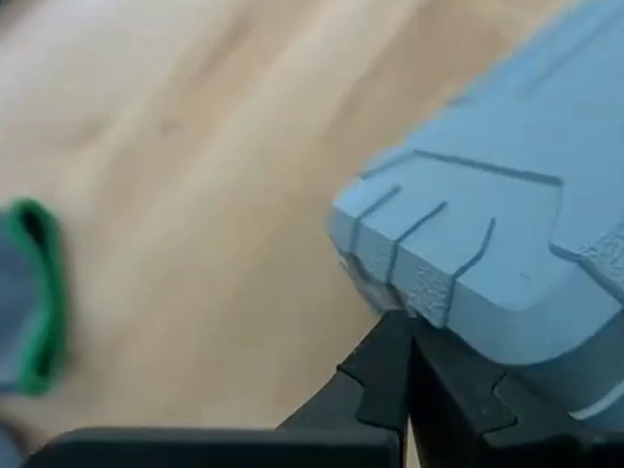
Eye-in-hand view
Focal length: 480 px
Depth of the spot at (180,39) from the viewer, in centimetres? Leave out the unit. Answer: 25.0
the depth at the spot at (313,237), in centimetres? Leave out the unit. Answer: 22.4
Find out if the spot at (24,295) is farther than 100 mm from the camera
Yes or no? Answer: yes
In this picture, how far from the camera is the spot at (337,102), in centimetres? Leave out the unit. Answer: 23.7
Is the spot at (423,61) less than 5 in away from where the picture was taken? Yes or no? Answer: no
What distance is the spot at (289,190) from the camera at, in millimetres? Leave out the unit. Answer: 229
